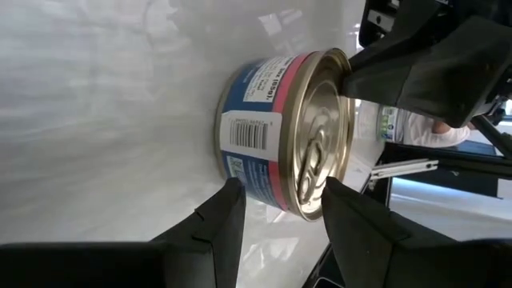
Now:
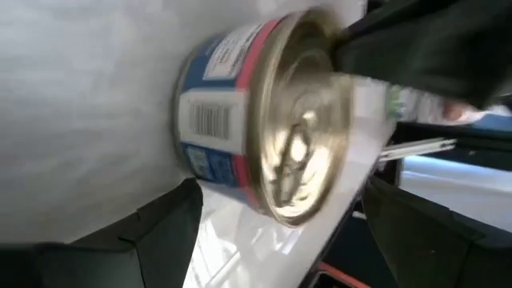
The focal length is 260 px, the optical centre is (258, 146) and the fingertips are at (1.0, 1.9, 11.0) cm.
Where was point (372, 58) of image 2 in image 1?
[371, 86]
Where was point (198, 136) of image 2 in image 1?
[238, 147]
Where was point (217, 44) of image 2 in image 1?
[253, 73]
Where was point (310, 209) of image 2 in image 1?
[320, 208]
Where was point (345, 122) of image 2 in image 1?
[347, 138]
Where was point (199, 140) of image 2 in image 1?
[238, 150]
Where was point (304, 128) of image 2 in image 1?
[318, 142]
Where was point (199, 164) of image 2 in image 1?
[236, 169]
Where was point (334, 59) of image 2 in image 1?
[341, 87]
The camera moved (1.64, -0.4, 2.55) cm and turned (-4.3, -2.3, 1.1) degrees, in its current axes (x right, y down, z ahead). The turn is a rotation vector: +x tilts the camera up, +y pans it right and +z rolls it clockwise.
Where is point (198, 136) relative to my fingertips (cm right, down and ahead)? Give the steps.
In image 1: (238, 147)
Lens distortion: small
Corrected for the turn = (238, 147) rotated by (4.3, 2.3, -1.1) degrees = (248, 128)
Parallax in x = 248 - 198 = 50 px
Pixels from centre = 248 - 258 = -10 px
Depth = (focal length × move right - pixels from centre × move ahead) / parallax = (260 × 1.64 - (-10) × 2.55) / 50 = (426.4 - (-25.5)) / 50 = 451.9 / 50 = 9.0 cm
Right of the camera = (x - centre x) × depth / focal length = (198 - 258) × 9.0 / 260 = -2.1 cm
Down from the camera = (y - centre y) × depth / focal length = (136 - 146) × 9.0 / 260 = -0.3 cm
Offset = (right, down, depth) - fingertips = (-2.1, -0.3, 9.0) - (1.0, 1.9, 11.0) = (-3.1, -2.2, -2.0) cm
Would closing now pinch that exact spot? no
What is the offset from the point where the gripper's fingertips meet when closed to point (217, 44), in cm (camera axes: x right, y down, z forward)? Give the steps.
In image 1: (253, 73)
Lens distortion: small
Corrected for the turn = (253, 73) rotated by (4.3, 2.3, -1.1) degrees = (262, 51)
Parallax in x = 262 - 217 = 45 px
Pixels from centre = 262 - 258 = 4 px
Depth = (focal length × move right - pixels from centre × move ahead) / parallax = (260 × 1.64 - 4 × 2.55) / 45 = (426.4 - 10.2) / 45 = 416.2 / 45 = 9.2 cm
Right of the camera = (x - centre x) × depth / focal length = (217 - 258) × 9.2 / 260 = -1.5 cm
Down from the camera = (y - centre y) × depth / focal length = (44 - 146) × 9.2 / 260 = -3.6 cm
Offset = (right, down, depth) - fingertips = (-1.5, -3.6, 9.2) - (1.0, 1.9, 11.0) = (-2.5, -5.5, -1.8) cm
Would closing now pinch that exact spot? no
